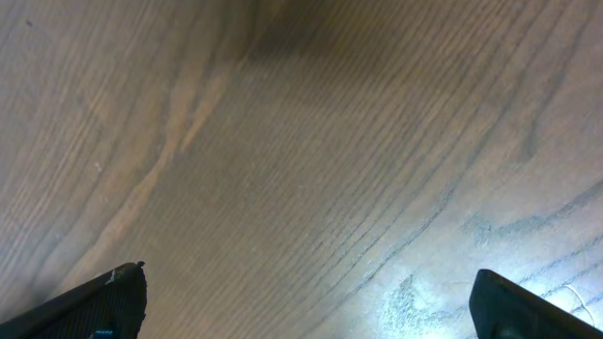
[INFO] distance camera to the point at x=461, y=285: 8.4in
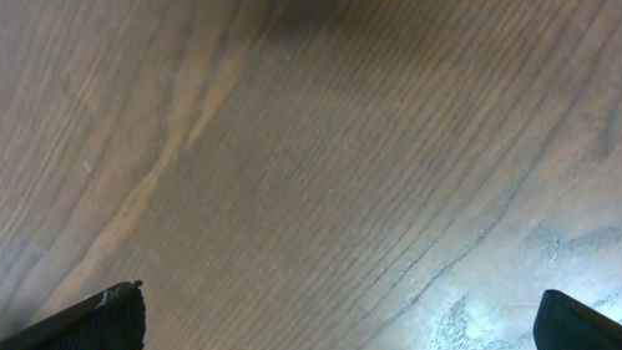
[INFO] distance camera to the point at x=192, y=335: 11.1in
